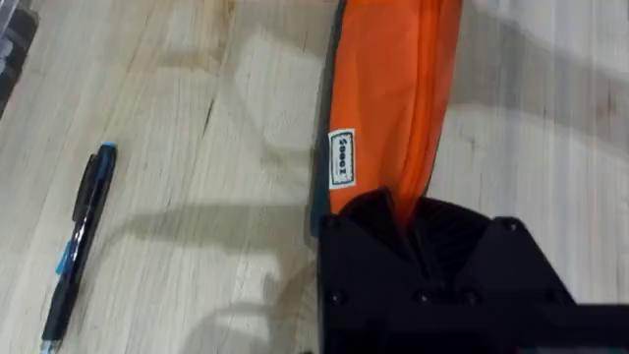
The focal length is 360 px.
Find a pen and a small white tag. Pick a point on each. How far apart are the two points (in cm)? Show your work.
Pen: pixel (92, 191), depth: about 24.1 cm
Small white tag: pixel (341, 137), depth: about 22.6 cm
Gap in the image plane: about 17.0 cm
Depth gap = 24.1 - 22.6 = 1.5 cm
Straight-line distance = sqrt(gap in the image plane^2 + depth gap^2) = sqrt(17.0^2 + 1.5^2) = 17.1 cm
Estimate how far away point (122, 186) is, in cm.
25.1
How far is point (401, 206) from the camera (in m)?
0.185
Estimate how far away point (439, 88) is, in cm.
19.7
